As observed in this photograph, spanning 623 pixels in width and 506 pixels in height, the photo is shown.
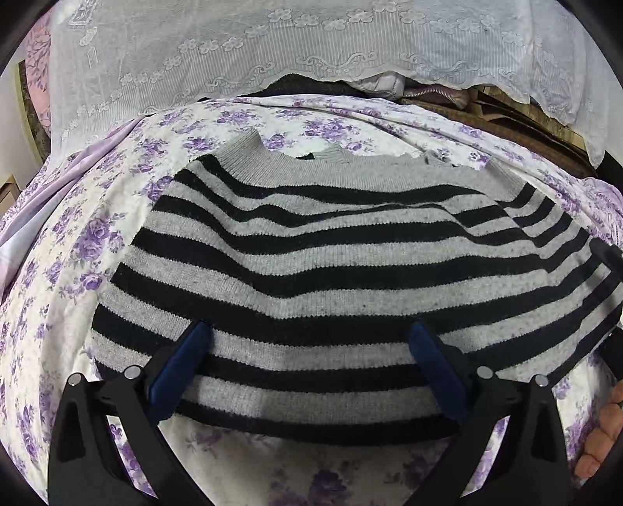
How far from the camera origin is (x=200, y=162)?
0.171m

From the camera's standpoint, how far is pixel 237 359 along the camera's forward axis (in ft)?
0.323

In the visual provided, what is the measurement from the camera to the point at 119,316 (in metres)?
0.100

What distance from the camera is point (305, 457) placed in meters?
0.075

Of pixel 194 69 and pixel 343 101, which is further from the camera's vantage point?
pixel 194 69

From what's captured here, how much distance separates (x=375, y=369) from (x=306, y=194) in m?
0.135

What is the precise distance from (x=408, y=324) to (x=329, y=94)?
1.687 ft

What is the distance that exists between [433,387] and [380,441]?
0.106 ft

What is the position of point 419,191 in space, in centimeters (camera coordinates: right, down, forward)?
(9.2, -5.4, 17.9)

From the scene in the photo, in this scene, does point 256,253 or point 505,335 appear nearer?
point 505,335

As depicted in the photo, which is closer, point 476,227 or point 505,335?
point 505,335

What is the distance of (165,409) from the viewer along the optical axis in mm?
59

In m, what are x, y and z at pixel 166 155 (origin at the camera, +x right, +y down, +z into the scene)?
(-0.188, -0.133, 0.257)

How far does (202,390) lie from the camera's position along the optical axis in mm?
88

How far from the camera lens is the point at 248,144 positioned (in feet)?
0.659

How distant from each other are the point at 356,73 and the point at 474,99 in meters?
0.279

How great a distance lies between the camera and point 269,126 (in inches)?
12.25

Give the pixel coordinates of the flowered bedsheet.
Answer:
(70, 273)
